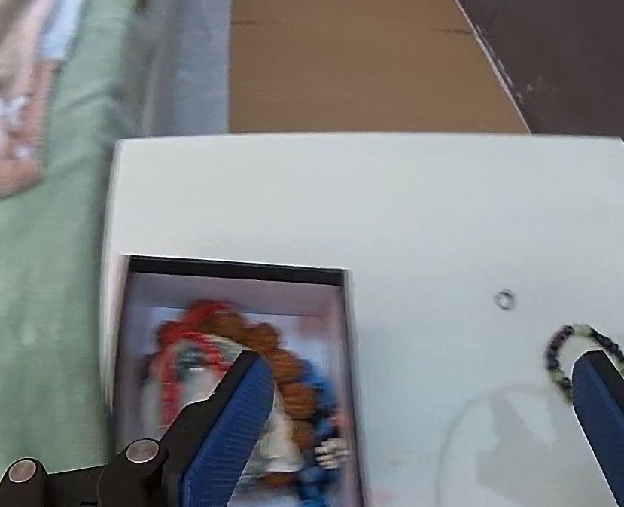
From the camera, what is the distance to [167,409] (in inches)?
8.03

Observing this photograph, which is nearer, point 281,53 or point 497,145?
point 497,145

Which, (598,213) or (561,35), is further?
(561,35)

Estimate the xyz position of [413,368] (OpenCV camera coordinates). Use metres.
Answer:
(0.057, 0.067, 0.259)

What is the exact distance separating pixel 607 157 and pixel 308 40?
889mm

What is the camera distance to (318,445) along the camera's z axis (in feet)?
0.666

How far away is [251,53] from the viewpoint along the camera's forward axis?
40.47 inches

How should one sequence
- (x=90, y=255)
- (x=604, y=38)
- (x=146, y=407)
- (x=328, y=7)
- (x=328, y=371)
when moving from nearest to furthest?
(x=146, y=407) → (x=328, y=371) → (x=90, y=255) → (x=604, y=38) → (x=328, y=7)

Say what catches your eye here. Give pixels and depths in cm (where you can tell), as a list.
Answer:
- dark beaded bracelet [589,349]
- black box [350,385]: 19.3 cm
- small silver ring [505,300]
- white table [402,205]: 31.2 cm

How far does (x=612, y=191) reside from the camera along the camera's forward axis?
0.341 m

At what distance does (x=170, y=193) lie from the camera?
29.4 centimetres

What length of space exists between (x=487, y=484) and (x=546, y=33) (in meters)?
1.038

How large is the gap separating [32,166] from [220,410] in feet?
0.901

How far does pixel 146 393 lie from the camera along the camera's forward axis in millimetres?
207

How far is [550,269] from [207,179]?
247 mm

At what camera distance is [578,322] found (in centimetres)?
28.1

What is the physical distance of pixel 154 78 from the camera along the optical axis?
23.09 inches

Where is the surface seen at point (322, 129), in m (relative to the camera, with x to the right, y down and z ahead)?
(0.017, -0.255, 0.940)
